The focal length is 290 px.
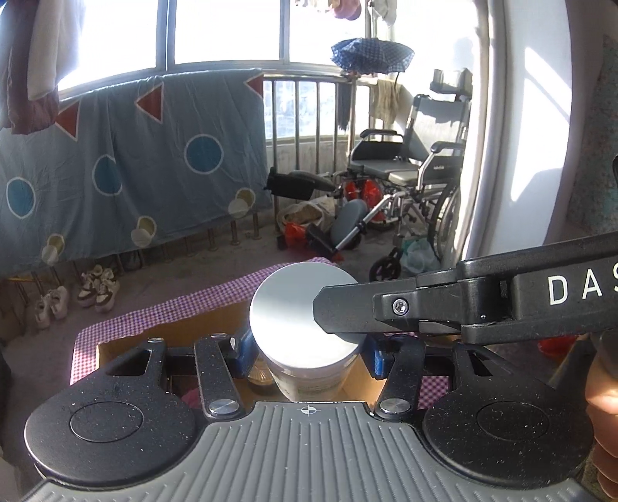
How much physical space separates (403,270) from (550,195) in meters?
0.75

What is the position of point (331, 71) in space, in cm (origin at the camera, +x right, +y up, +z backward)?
(12.8, 111.2, -150.3)

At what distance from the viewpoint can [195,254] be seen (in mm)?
1560

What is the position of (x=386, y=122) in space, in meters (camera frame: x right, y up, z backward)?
(0.520, 0.906, -1.791)

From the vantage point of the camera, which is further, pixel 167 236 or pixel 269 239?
pixel 269 239

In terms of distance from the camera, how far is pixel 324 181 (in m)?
1.20

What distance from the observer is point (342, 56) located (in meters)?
1.20

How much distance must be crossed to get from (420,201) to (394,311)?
1200mm

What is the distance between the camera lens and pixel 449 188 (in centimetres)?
116.6

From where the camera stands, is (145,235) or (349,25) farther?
(349,25)

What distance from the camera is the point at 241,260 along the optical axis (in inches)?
59.66

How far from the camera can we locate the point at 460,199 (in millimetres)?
1088

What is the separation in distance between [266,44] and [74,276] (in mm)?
1724

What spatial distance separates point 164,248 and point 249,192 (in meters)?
0.57

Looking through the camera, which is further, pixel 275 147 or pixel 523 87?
pixel 275 147

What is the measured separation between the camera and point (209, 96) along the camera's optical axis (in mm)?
1193

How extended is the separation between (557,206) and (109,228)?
1902 mm

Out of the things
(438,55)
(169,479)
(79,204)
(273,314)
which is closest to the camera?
(169,479)

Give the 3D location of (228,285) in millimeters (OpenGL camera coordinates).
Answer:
(-161, -59, -551)

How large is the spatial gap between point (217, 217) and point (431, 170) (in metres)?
1.09

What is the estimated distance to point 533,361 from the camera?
0.83m

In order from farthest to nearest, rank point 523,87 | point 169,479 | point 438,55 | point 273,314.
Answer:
point 438,55 → point 523,87 → point 273,314 → point 169,479

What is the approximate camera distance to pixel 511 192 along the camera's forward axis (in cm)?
84.1
